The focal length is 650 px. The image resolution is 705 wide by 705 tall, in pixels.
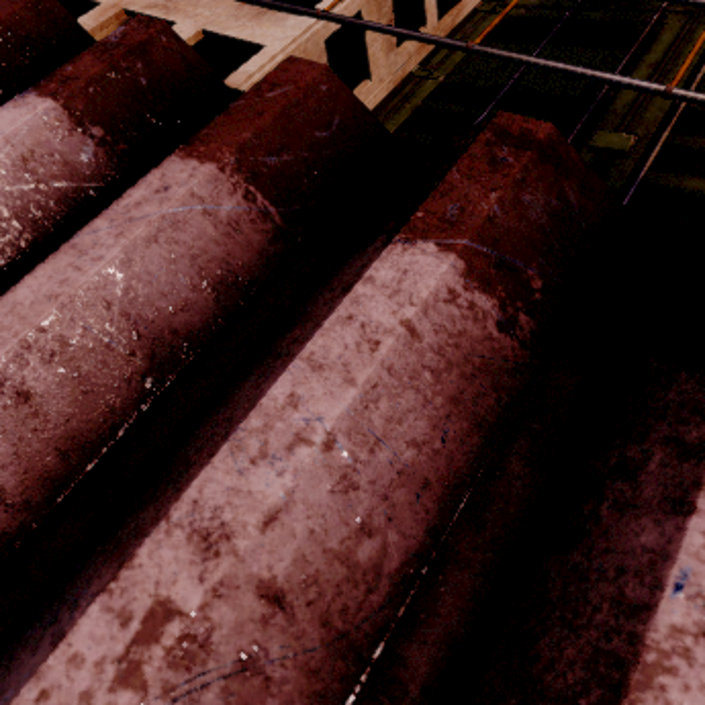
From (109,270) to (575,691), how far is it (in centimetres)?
86

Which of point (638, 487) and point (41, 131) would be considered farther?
point (41, 131)

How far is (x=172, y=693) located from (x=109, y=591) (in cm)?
13

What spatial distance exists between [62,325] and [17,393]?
116mm

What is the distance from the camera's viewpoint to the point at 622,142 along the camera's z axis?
2.55 metres

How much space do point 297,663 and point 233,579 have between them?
0.39 feet

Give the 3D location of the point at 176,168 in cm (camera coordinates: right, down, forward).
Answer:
(-33, -35, 118)

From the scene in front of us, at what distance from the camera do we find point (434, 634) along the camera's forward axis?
0.84m

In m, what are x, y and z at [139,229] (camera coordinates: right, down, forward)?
(-0.36, -0.21, 1.10)

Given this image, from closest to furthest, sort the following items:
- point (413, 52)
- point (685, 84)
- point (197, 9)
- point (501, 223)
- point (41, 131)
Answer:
point (501, 223) < point (41, 131) < point (685, 84) < point (197, 9) < point (413, 52)

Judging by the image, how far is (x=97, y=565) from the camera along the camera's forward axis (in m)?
0.86

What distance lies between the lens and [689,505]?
0.73 metres

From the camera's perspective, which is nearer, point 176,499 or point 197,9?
point 176,499

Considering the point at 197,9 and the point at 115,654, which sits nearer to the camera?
the point at 115,654

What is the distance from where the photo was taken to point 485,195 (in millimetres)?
1023

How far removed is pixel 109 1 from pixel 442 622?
2686cm

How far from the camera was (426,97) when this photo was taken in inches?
127

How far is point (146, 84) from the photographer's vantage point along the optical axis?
58.0 inches

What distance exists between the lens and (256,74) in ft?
60.7

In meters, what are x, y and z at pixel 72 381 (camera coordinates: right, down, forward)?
(-0.43, 0.04, 1.03)

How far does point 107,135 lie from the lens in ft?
4.67

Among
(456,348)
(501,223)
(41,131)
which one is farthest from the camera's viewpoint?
(41,131)

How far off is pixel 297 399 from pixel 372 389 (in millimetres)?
100
